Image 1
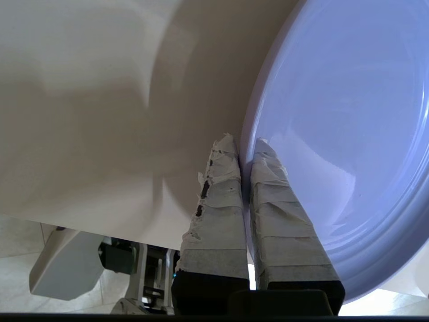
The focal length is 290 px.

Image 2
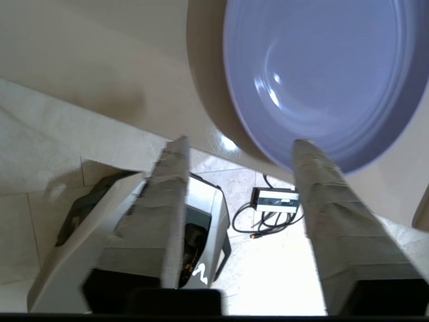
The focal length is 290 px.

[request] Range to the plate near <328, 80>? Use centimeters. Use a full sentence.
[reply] Seen from the camera, the plate near <328, 80> lies at a depth of 23.2 cm.
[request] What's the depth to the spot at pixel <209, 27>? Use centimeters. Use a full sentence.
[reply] By my estimate, the spot at pixel <209, 27> is 18.6 cm from the camera.
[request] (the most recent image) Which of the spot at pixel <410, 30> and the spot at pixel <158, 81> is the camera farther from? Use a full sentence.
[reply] Of the spot at pixel <410, 30> and the spot at pixel <158, 81>, the one with the larger depth is the spot at pixel <410, 30>.
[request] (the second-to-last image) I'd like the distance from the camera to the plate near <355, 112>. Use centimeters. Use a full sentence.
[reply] The plate near <355, 112> sits 17.6 cm from the camera.
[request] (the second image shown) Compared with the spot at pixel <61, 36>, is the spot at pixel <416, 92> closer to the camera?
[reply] No.
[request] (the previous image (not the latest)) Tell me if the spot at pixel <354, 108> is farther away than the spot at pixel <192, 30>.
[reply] Yes.
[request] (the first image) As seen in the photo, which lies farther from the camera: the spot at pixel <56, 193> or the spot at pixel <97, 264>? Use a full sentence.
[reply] Of the two, the spot at pixel <56, 193> and the spot at pixel <97, 264>, the farther is the spot at pixel <97, 264>.
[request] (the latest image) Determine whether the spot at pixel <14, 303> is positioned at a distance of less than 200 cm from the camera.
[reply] Yes.
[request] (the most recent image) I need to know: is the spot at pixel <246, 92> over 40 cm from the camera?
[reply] No.
